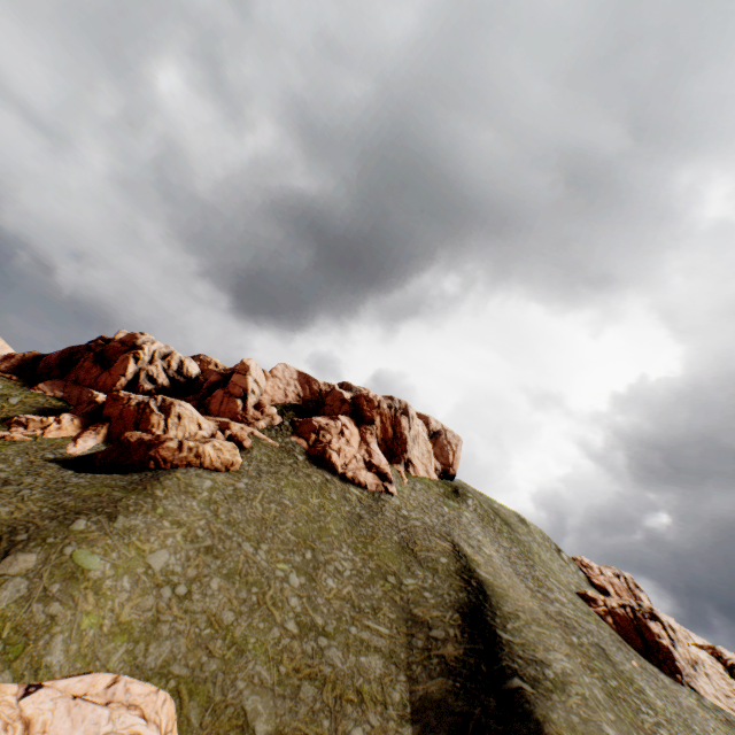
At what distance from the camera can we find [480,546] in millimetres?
43094

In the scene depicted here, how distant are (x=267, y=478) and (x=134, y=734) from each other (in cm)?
2575

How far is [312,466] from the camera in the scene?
1700 inches

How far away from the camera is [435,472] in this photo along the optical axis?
62.6 meters

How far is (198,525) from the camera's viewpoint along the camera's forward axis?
84.1 ft

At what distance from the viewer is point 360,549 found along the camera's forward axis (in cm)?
3262

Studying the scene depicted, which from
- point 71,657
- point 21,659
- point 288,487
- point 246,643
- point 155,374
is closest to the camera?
point 21,659

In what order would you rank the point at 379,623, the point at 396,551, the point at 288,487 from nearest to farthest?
1. the point at 379,623
2. the point at 396,551
3. the point at 288,487

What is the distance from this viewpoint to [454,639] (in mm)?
23312

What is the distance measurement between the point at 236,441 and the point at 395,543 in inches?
781

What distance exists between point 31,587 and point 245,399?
110 feet

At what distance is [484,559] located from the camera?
39.4 metres

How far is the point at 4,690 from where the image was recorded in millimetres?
9688

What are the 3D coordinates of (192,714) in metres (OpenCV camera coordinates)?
(-7.40, 14.68, 15.53)

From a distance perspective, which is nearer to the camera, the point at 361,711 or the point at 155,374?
the point at 361,711

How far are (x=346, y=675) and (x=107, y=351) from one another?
47841 millimetres

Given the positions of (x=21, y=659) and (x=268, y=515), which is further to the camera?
(x=268, y=515)

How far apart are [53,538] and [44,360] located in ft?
122

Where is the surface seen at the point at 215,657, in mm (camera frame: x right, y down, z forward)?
(-7544, 14376, 18219)

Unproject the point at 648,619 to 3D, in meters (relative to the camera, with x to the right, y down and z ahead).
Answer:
(32.97, 29.60, 43.16)

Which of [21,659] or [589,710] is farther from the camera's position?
[589,710]

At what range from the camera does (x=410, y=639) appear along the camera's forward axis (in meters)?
23.7

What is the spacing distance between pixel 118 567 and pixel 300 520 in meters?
15.2
